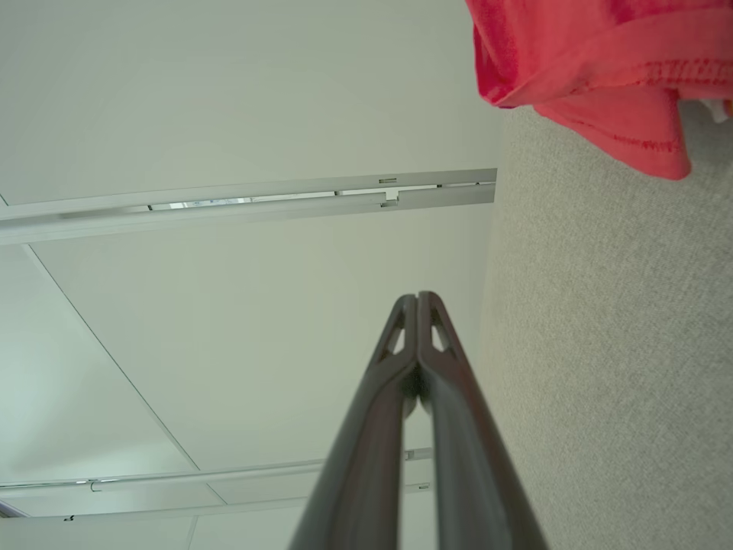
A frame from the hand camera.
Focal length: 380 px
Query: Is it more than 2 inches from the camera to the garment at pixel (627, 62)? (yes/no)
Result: yes
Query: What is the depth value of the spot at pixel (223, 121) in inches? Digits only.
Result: 27.2
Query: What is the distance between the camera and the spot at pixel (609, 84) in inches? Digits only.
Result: 4.1
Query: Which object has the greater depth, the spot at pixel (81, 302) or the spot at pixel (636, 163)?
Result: spot at pixel (81, 302)
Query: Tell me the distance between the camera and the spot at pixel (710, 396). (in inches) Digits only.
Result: 5.4
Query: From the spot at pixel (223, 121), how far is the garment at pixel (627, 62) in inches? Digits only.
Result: 27.9
